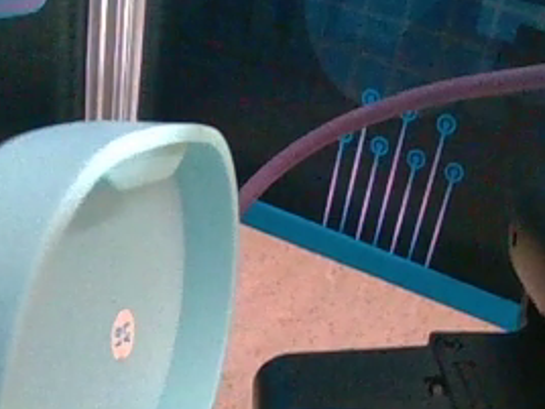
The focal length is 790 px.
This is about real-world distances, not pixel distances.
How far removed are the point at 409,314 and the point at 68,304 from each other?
591 mm

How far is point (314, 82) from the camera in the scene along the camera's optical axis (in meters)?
0.74

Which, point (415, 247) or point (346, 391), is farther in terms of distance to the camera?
point (415, 247)

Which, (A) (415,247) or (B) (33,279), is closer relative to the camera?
(B) (33,279)

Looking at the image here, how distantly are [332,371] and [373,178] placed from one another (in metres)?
0.55

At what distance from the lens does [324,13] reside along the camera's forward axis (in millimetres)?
719

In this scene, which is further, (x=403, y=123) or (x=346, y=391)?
(x=403, y=123)

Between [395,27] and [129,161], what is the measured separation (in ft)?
2.14

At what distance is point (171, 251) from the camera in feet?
0.29

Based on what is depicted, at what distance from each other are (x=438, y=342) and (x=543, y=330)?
3.1 cm

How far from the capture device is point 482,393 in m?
0.19

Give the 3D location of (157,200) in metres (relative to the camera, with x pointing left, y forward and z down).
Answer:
(0.011, 0.082, 0.000)

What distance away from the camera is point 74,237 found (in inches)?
2.65

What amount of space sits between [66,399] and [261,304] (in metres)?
0.55

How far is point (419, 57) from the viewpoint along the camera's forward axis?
2.248ft

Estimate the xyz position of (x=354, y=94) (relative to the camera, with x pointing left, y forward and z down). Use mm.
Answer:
(-75, 726, -97)

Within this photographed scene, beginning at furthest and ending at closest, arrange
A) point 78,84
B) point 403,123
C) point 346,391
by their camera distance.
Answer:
point 78,84
point 403,123
point 346,391

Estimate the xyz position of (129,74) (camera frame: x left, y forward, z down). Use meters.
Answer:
(0.141, 0.826, -0.127)

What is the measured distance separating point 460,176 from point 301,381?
0.53m

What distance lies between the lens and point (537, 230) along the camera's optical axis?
0.647 ft

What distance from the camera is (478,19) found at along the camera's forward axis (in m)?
0.65

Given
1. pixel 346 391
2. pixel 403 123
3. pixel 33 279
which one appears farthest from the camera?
pixel 403 123

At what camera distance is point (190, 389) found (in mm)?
95
